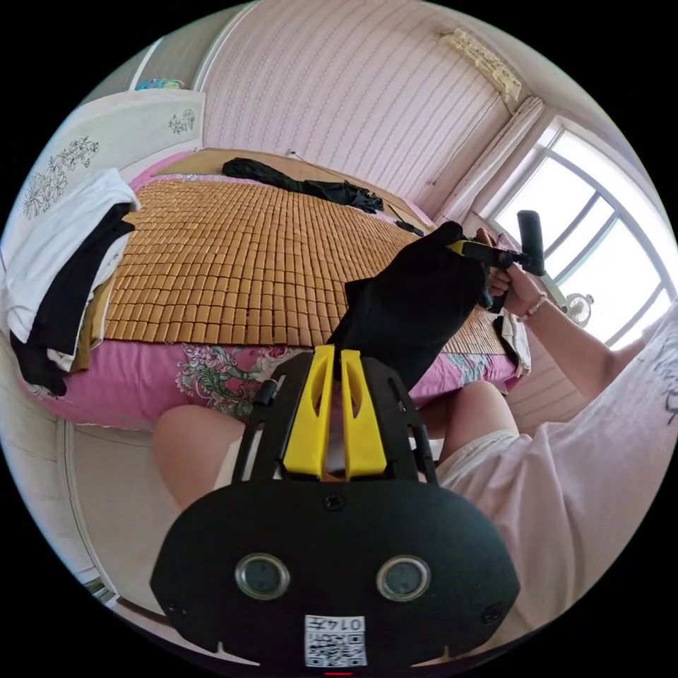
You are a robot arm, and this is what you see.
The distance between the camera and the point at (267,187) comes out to 82.8 cm.
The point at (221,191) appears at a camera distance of 67.1 cm.
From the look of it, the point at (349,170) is 171.6 cm from the camera.
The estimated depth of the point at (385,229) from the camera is 106.1 cm.
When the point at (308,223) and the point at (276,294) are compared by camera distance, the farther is the point at (308,223).
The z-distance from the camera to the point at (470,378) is 67.3 cm.
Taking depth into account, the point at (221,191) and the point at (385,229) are 92.4 cm apart.
